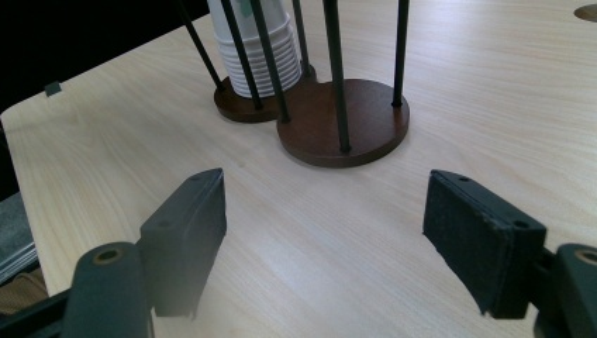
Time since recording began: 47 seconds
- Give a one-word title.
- Cups
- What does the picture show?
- An open black gripper faces a dark wooden holder with black rods and a stack of white cups on a light wood table.
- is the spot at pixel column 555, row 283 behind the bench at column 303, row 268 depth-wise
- No.
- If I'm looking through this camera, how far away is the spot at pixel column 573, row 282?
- 5.5 centimeters.
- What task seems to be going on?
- Possibly handling stacked cups
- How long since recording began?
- It has been 47 seconds since recording began.
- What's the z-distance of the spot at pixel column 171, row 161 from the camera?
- 26.8 centimeters.
